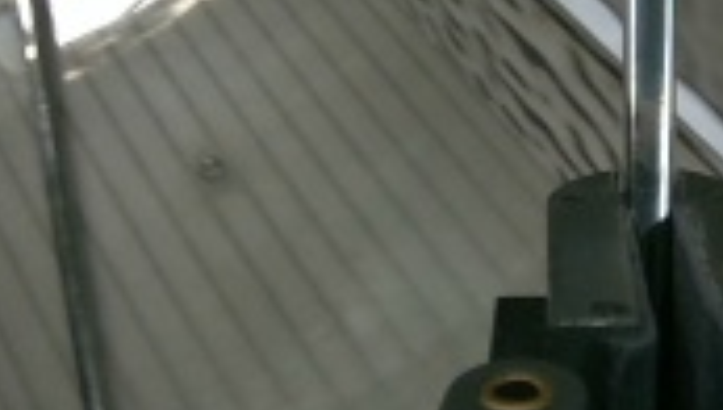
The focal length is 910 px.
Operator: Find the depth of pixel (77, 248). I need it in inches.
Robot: 10.6 inches, roughly.
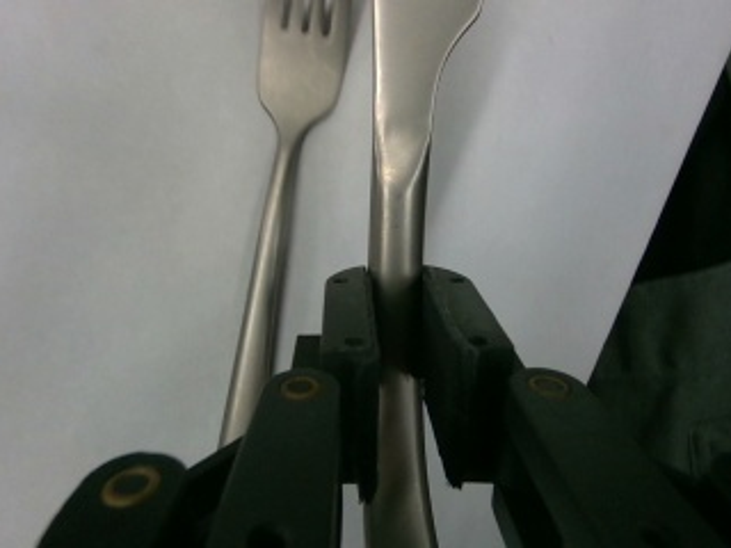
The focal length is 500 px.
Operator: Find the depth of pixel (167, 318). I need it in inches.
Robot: 5.3 inches, roughly.
